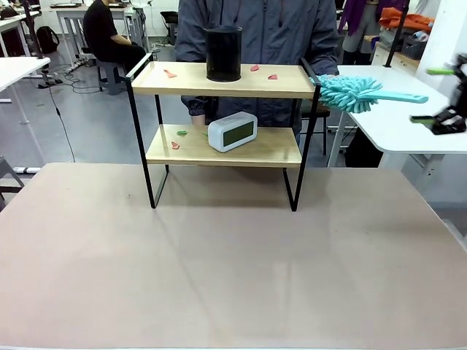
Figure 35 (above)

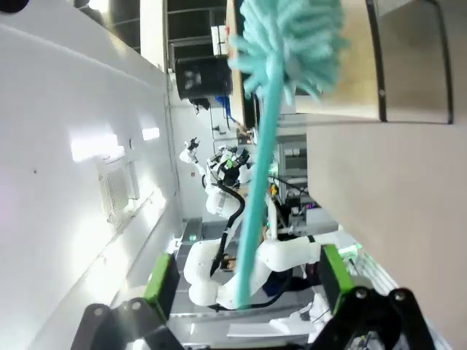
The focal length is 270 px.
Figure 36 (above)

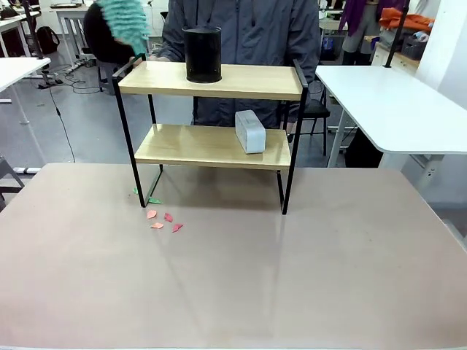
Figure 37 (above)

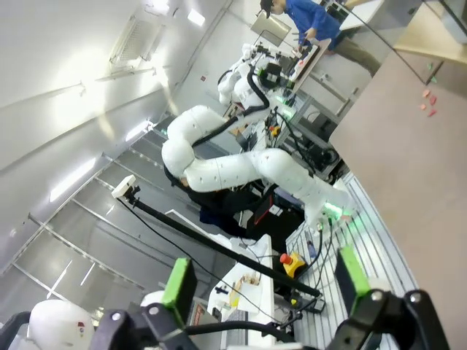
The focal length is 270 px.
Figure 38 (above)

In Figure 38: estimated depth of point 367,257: 0.641 m
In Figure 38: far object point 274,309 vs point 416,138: point 274,309
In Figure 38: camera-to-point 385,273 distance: 0.548 m
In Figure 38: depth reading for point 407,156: 0.575 m
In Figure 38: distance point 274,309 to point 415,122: 0.706 m
